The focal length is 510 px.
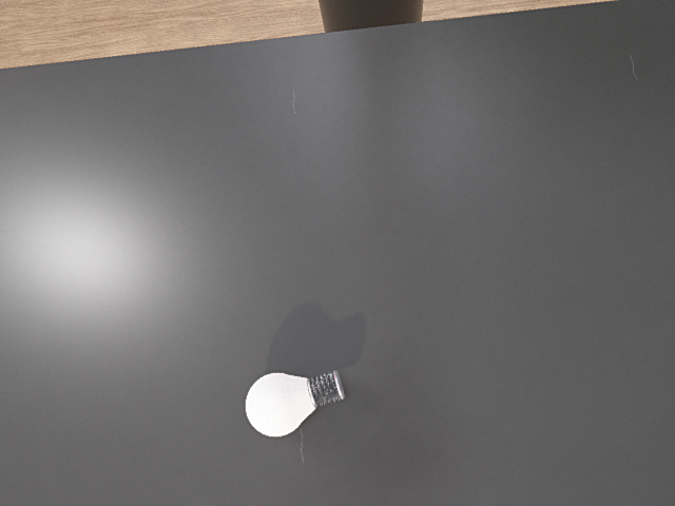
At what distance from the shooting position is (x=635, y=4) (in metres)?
0.282

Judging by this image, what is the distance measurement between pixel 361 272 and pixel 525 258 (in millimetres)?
82

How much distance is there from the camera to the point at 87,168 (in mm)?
295

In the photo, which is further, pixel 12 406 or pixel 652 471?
pixel 12 406

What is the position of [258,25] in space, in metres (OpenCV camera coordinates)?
(-0.218, -0.630, 1.413)

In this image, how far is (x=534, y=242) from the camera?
0.255m

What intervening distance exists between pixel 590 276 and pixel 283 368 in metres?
0.157

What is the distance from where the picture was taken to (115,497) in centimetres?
24.7

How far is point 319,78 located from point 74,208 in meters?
0.158

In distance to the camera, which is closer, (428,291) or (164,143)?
(428,291)

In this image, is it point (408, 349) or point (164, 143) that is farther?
point (164, 143)

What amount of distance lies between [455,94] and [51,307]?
249 millimetres

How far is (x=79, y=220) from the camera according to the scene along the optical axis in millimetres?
287

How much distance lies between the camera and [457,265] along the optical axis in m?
0.257

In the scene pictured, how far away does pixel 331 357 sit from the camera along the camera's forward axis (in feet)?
0.828

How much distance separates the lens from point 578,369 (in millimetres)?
238

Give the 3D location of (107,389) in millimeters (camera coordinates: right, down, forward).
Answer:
(-118, 70, 261)
